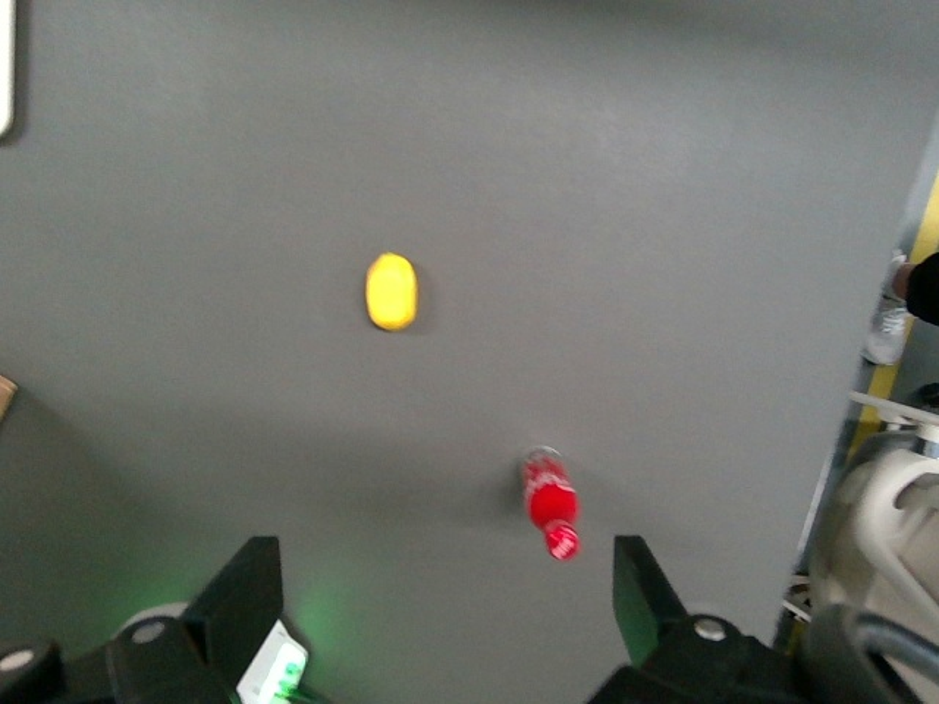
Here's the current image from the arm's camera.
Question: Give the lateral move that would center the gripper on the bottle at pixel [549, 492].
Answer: Just about 7.8 centimetres right.

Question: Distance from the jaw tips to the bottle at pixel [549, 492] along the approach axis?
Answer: Looks like 38.1 centimetres.

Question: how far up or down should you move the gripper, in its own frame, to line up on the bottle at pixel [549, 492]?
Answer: Move the gripper 13.2 centimetres down.

